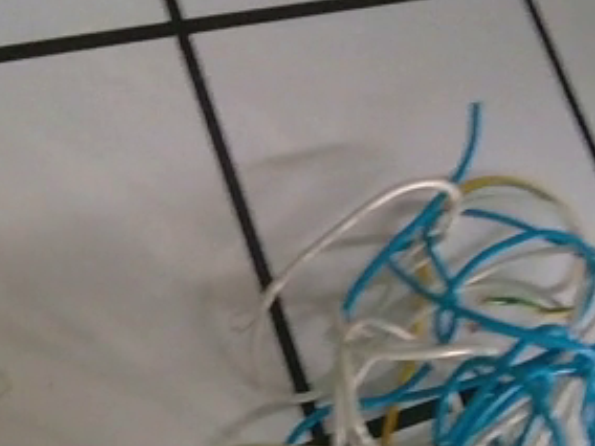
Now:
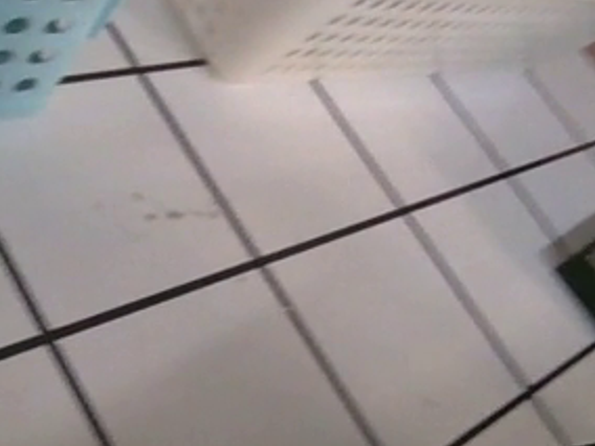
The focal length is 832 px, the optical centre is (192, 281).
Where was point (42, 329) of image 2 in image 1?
out of view
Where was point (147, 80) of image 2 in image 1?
out of view
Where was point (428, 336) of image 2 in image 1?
out of view
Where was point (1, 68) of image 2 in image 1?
out of view
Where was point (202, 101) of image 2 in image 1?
out of view
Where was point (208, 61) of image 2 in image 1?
out of view
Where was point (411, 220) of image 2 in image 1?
out of view
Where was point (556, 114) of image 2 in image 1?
out of view
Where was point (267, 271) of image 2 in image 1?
out of view
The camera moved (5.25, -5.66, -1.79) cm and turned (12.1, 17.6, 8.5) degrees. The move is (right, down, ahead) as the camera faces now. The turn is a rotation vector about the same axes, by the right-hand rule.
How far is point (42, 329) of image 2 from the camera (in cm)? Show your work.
In image 1: out of view, so can't triangulate
Estimated depth ≈ 27.0 cm
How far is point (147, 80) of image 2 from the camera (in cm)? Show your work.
In image 1: out of view, so can't triangulate
Estimated depth ≈ 35.5 cm
